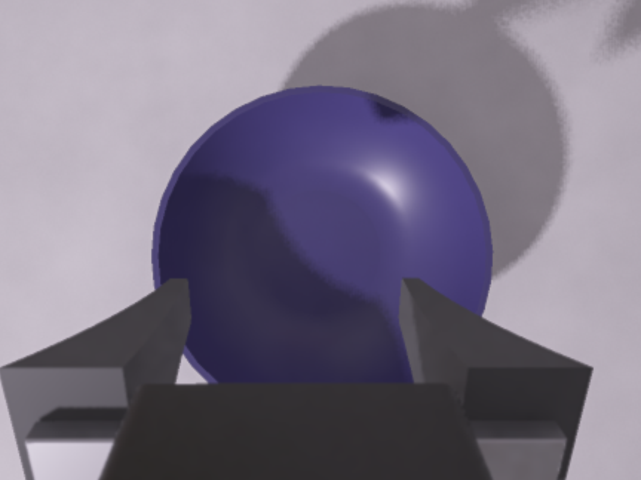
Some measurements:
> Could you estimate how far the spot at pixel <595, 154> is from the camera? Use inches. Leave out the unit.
10.9
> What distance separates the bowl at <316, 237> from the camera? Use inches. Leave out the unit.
10.5
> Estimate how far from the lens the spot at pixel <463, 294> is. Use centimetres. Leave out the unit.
24.1
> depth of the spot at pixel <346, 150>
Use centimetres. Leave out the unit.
25.7
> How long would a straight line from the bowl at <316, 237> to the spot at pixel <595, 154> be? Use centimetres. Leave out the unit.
14.6
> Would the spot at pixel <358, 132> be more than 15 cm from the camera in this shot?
Yes.
